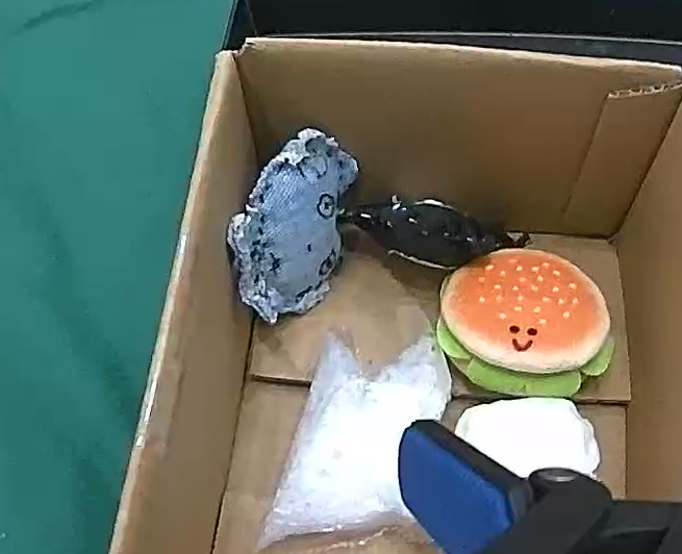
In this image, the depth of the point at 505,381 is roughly 24.1 centimeters.
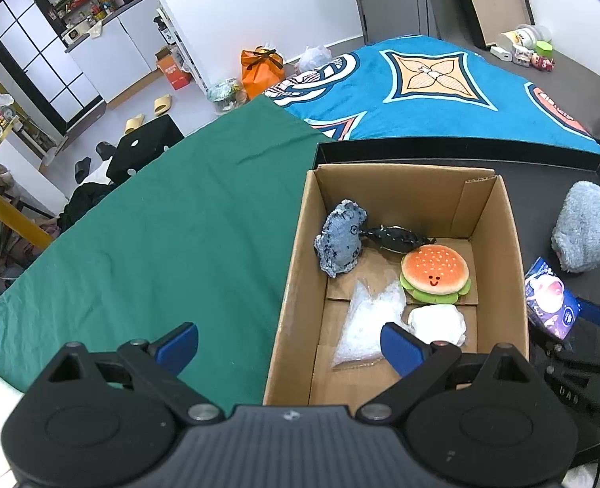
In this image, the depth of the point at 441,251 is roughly 21.7 centimeters.
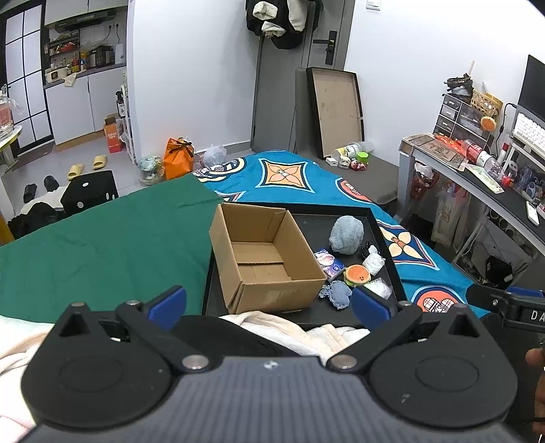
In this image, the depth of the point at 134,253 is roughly 51.5 centimeters.
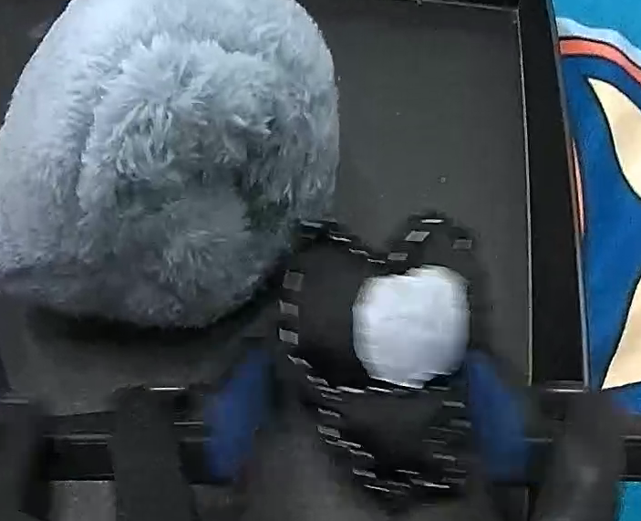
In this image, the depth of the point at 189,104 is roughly 11.7 centimeters.
